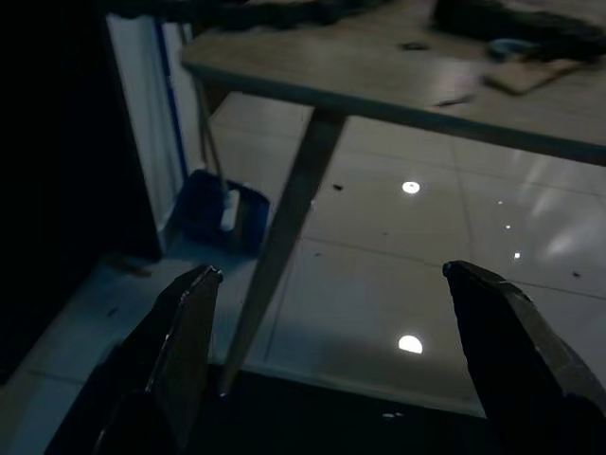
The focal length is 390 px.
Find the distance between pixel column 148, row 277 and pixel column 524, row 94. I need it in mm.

About 962 millimetres apart.

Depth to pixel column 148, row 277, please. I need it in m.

Somewhere near 1.041 metres.

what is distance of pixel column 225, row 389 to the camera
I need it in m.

Roughly 0.830 metres.

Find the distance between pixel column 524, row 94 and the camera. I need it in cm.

Around 36.3 centimetres.

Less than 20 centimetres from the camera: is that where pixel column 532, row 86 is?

No

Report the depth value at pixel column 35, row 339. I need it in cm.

I'd say 87.0 centimetres.

